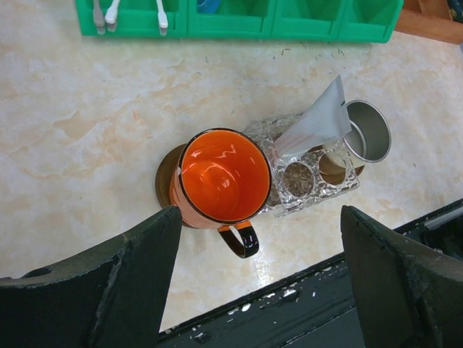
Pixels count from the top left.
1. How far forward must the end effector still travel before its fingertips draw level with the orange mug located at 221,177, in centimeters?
14.9 cm
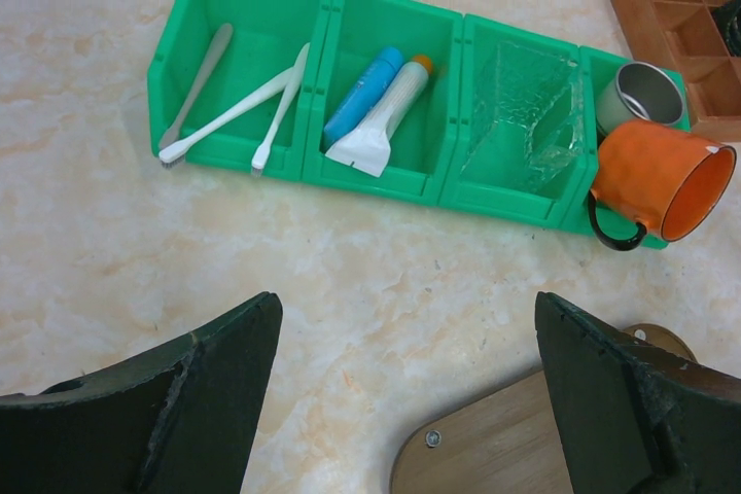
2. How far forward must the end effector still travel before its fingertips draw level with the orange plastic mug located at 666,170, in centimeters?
19.2 cm
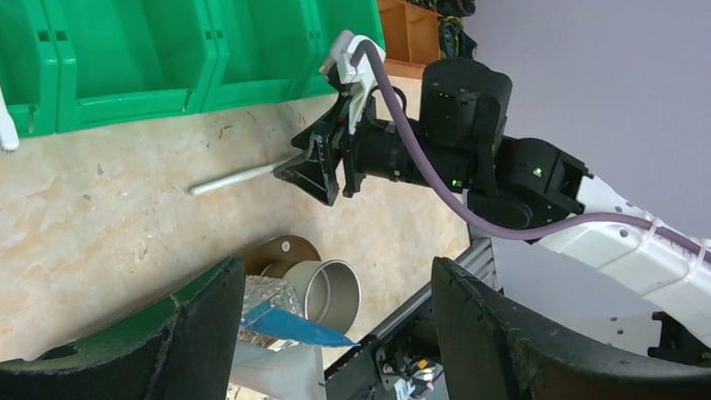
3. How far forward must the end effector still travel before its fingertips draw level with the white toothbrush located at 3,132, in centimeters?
13.9 cm
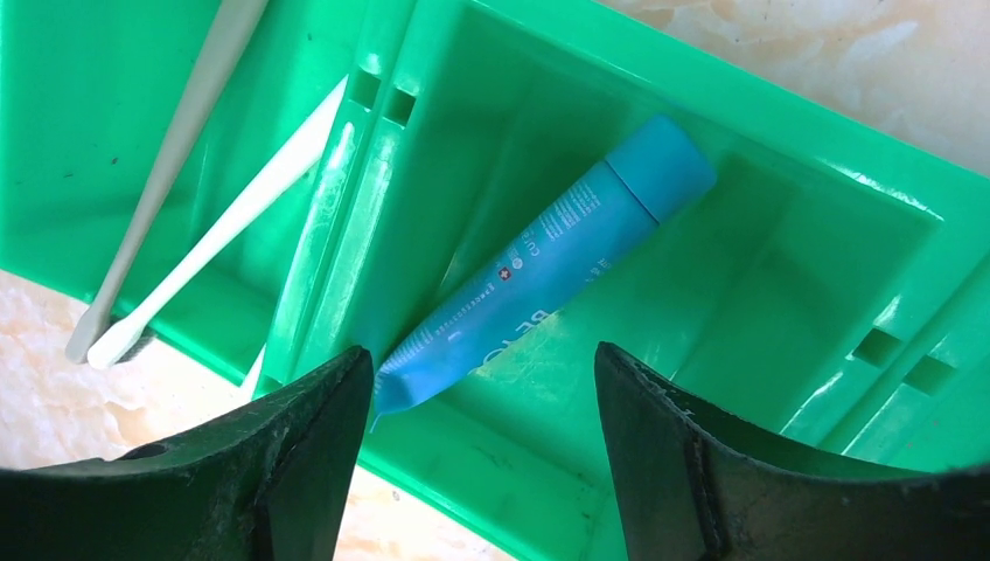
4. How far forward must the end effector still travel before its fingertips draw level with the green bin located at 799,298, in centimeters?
2.1 cm
